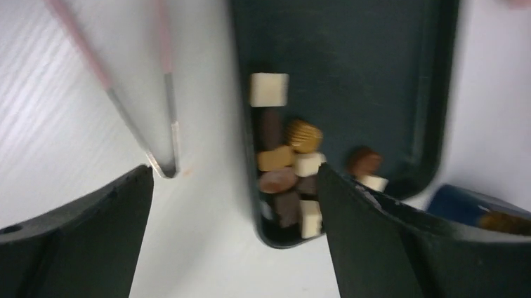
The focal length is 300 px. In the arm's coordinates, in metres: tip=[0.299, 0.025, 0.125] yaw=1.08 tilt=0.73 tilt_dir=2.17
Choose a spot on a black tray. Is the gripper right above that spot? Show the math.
Black tray: at (345, 24)
Spot straight below the gripper: (183, 123)
Error right in the picture ≈ 0.150 m
Error up in the picture ≈ 0.080 m
Picture right, in the arm's axes = (cos(yaw), sin(yaw)) = (cos(1.08), sin(1.08)) = (0.471, 0.882)
Picture up, in the arm's axes = (-sin(yaw), cos(yaw)) = (-0.882, 0.471)
Move = error right · picture right + error up · picture up = 0.150 · (0.471, 0.882) + 0.080 · (-0.882, 0.471) = (0.000, 0.170) m
Target = tip + move = (0.299, 0.025) + (0.000, 0.170) = (0.299, 0.195) m
Length of the move = √(0.000² + 0.170²) = 0.170 m
Lined up (within 0.02 m)? 0.170 ≥ 0.02, so no
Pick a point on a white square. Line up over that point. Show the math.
White square: at (269, 83)
Spot straight below the gripper: (183, 123)
Error right in the picture ≈ 0.066 m
Error up in the picture ≈ 0.031 m
Picture right, in the arm's axes = (cos(yaw), sin(yaw)) = (cos(1.08), sin(1.08)) = (0.471, 0.882)
Picture up, in the arm's axes = (-sin(yaw), cos(yaw)) = (-0.882, 0.471)
Move = error right · picture right + error up · picture up = 0.066 · (0.471, 0.882) + 0.031 · (-0.882, 0.471) = (0.004, 0.073) m
Target = tip + move = (0.299, 0.025) + (0.004, 0.073) = (0.303, 0.098) m
Length of the move = √(0.004² + 0.073²) = 0.073 m
Lined up to begin with (within 0.02 m)? 0.073 ≥ 0.02, so no
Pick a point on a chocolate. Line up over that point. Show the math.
Chocolate: at (271, 125)
Spot straight below the gripper: (183, 123)
Error right in the picture ≈ 0.069 m
Error up in the picture ≈ -0.004 m
Picture right, in the arm's axes = (cos(yaw), sin(yaw)) = (cos(1.08), sin(1.08)) = (0.471, 0.882)
Picture up, in the arm's axes = (-sin(yaw), cos(yaw)) = (-0.882, 0.471)
Move = error right · picture right + error up · picture up = 0.069 · (0.471, 0.882) + (-0.004) · (-0.882, 0.471) = (0.036, 0.059) m
Target = tip + move = (0.299, 0.025) + (0.036, 0.059) = (0.335, 0.084) m
Length of the move = √(0.036² + 0.059²) = 0.069 m
Lined up to begin with (within 0.02 m)? 0.069 ≥ 0.02, so no
